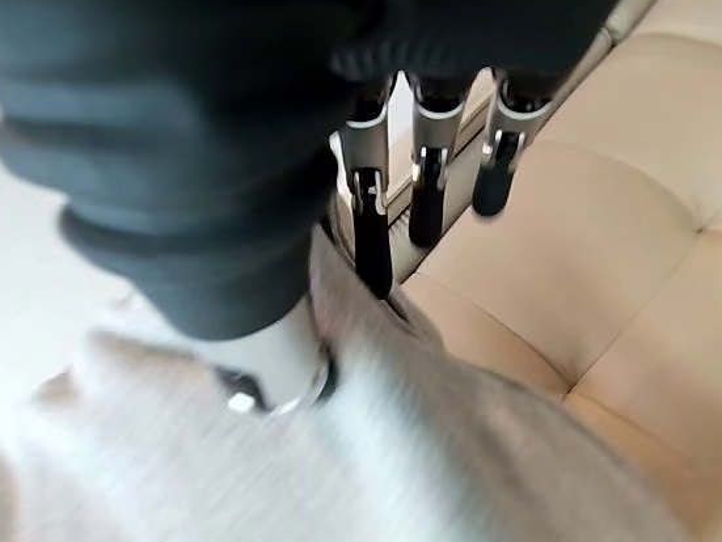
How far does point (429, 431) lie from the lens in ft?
0.41

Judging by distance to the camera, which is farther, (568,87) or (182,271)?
(568,87)

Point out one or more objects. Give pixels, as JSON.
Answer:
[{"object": "cushion", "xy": [380, 478]}]

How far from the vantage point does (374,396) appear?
131 millimetres

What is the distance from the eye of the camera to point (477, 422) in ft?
0.43

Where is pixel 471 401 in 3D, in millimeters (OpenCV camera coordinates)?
(36, 42, 134)

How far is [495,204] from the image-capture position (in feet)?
0.60

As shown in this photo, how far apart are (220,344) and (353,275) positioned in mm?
56

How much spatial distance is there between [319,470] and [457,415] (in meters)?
0.05

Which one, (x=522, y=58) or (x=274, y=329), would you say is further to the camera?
(x=274, y=329)

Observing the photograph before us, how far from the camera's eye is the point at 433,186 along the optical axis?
0.17m

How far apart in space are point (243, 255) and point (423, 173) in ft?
0.37

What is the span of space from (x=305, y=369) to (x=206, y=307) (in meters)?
0.05

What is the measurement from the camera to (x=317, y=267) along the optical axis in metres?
0.13

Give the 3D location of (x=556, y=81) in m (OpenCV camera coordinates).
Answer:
(0.055, -0.053, 0.122)

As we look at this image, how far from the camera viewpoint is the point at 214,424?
150 mm

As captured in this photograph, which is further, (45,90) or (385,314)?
(385,314)

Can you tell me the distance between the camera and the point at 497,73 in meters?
0.12
